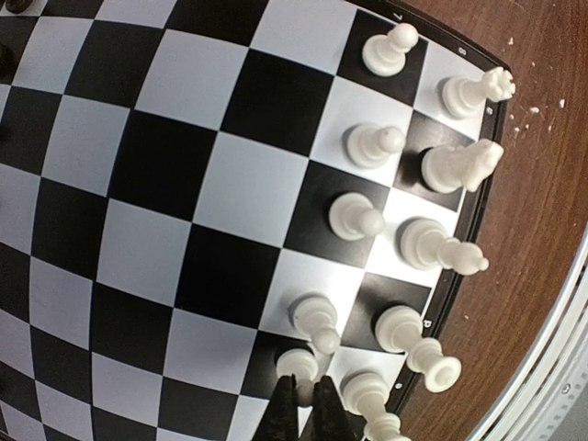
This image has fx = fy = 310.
closer to camera (point x=537, y=275 vs point x=385, y=103) - Point x=385, y=103
Euclidean distance point x=537, y=275 to point x=385, y=103 - 14 cm
point x=225, y=47 distance from point x=347, y=236 - 8 cm
sensor-to-point x=225, y=47 distance - 9 cm
point x=347, y=236 distance from viewpoint - 10 cm
point x=191, y=224 / point x=310, y=236 distance - 4 cm
depth of point x=310, y=236 - 11 cm
point x=262, y=67 z-depth - 9 cm
